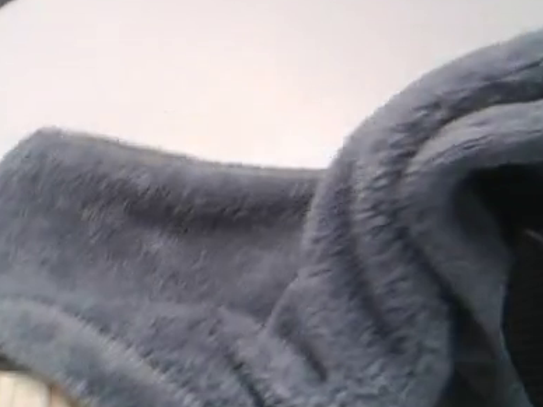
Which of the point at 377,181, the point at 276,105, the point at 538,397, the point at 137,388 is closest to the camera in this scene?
the point at 538,397

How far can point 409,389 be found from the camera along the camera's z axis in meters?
0.180

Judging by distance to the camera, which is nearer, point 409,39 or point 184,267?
point 184,267

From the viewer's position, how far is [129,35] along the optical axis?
38.3cm

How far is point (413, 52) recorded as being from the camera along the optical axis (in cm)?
35.4

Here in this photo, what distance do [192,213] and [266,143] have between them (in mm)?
76

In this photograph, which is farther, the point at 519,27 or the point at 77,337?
the point at 519,27

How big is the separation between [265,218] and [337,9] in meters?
0.160

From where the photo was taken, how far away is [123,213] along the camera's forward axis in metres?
0.274

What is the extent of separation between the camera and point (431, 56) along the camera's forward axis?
1.155ft

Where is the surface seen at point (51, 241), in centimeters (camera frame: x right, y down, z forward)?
(-8.8, 1.5, 27.3)

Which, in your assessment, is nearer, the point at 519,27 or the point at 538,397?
the point at 538,397

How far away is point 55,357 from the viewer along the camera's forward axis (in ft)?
0.694

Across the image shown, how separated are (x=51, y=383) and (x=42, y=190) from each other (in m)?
0.099

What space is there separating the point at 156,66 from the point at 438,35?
0.496 ft

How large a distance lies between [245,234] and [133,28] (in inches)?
6.88

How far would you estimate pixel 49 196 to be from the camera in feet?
0.922

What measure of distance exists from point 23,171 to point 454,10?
23.5 cm

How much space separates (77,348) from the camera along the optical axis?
0.705 feet

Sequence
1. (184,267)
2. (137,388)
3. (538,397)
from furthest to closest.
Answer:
(184,267) → (137,388) → (538,397)

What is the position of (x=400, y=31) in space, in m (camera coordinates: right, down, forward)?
(0.069, -0.091, 0.363)

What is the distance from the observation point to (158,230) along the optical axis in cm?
27.1

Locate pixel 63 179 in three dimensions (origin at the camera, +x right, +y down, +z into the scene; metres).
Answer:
(-0.086, -0.010, 0.282)
